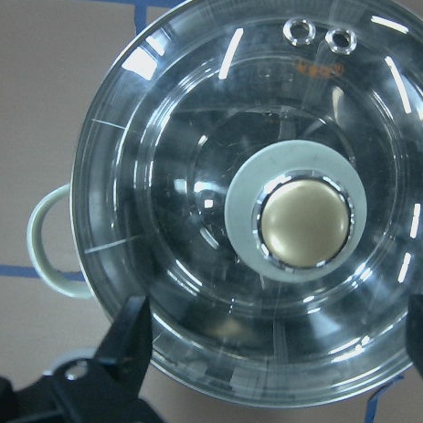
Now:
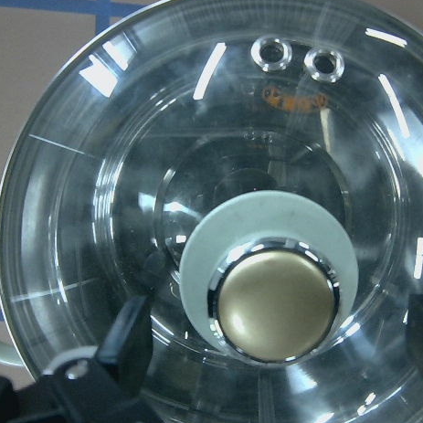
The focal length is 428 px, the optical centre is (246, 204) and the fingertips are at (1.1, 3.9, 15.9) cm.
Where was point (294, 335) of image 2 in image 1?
[320, 246]
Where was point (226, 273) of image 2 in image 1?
[264, 202]
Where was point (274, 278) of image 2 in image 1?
[304, 200]
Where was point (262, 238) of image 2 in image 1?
[293, 171]
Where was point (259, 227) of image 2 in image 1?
[289, 165]
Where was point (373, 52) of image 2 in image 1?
[379, 33]
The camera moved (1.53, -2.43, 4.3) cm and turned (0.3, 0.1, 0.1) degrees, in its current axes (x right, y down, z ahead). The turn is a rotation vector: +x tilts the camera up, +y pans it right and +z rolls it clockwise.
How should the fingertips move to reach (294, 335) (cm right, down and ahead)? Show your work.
Same point in image 1: (320, 246)
Lens distortion: small
With the camera's turn undone = (320, 246) rotated by (-0.3, -0.1, -0.1) degrees = (319, 248)
Shift in y = 248 - 335 = -87 px
Pixels from centre = 248 - 204 = 44 px
Depth = (focal length × move down - pixels from centre × move ahead) / shift = (428 × (-2.43) - 44 × 4.3) / (-87) = (-1040.04 - 189.2) / (-87) = -1229.24 / (-87) = 14.1 cm
Right of the camera = (x - centre x) × depth / focal length = (294 - 246) × 14.1 / 428 = 1.6 cm
Down from the camera = (y - centre y) × depth / focal length = (335 - 204) × 14.1 / 428 = 4.3 cm
From the fingertips = (right, down, depth) - fingertips = (1.6, 4.3, 14.1) - (1.1, 3.9, 15.9) = (0.5, 0.4, -1.8) cm
Between the fingers? yes
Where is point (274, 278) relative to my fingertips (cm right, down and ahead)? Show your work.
Same point in image 1: (304, 200)
Lens distortion: small
With the camera's turn undone = (304, 200) rotated by (-0.3, -0.1, -0.1) degrees = (303, 202)
Shift in y = 202 - 278 = -76 px
Pixels from centre = 202 - 204 = -2 px
Depth = (focal length × move down - pixels from centre × move ahead) / shift = (428 × (-2.43) - (-2) × 4.3) / (-76) = (-1040.04 - (-8.6)) / (-76) = -1031.44 / (-76) = 13.6 cm
Right of the camera = (x - centre x) × depth / focal length = (274 - 246) × 13.6 / 428 = 0.9 cm
Down from the camera = (y - centre y) × depth / focal length = (278 - 204) × 13.6 / 428 = 2.4 cm
From the fingertips = (right, down, depth) - fingertips = (0.9, 2.4, 13.6) - (1.1, 3.9, 15.9) = (-0.2, -1.5, -2.3) cm
Between the fingers? no
